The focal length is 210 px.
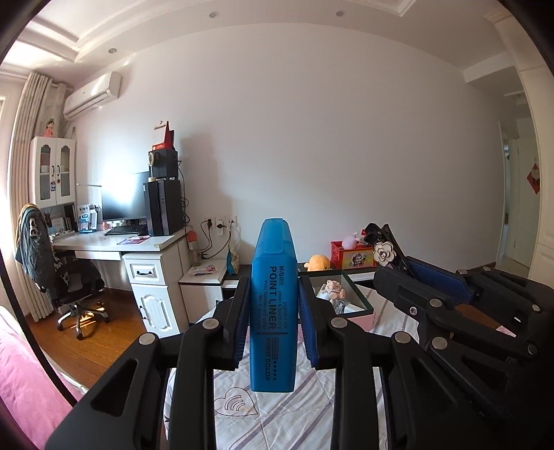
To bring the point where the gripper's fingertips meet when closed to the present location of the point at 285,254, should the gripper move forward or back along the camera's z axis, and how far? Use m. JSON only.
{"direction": "back", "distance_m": 0.018}

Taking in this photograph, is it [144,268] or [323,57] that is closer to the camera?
[144,268]

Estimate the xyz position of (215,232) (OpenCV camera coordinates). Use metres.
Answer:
(-0.430, 0.033, 1.588)

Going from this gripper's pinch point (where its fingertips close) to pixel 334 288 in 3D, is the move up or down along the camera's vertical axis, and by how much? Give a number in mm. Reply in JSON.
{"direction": "down", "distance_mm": 106}

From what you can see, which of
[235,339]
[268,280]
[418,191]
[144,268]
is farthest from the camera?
[418,191]

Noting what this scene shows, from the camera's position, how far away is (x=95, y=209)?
1.537 m

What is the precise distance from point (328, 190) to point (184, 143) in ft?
3.886

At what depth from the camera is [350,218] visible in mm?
1604

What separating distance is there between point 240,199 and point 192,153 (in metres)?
0.530

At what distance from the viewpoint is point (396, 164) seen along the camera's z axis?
153.4 centimetres

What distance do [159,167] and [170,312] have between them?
3.111 ft

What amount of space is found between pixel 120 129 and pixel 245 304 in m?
2.141

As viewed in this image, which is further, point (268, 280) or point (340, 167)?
point (340, 167)

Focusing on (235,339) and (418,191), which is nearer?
(235,339)

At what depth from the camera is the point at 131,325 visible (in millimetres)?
1319

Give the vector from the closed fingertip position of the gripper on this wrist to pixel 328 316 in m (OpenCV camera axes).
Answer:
(0.024, 0.003, -0.047)

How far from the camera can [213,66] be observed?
4.489ft

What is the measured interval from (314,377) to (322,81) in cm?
187.0

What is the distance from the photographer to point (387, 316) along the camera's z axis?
43.0cm

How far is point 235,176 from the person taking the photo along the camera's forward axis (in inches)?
60.44

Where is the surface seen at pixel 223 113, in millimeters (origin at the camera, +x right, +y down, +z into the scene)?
(-377, -889, 1451)

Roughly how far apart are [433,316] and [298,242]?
1.567 m

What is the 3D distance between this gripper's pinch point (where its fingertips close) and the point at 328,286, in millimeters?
394

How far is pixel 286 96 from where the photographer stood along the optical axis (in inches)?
56.61

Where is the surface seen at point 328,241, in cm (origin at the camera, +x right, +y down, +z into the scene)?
(43.8, 11.0, 163.2)

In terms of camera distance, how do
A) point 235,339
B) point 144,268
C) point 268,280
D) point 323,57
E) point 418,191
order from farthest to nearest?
point 418,191 → point 323,57 → point 144,268 → point 268,280 → point 235,339

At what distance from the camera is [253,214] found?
1585 mm
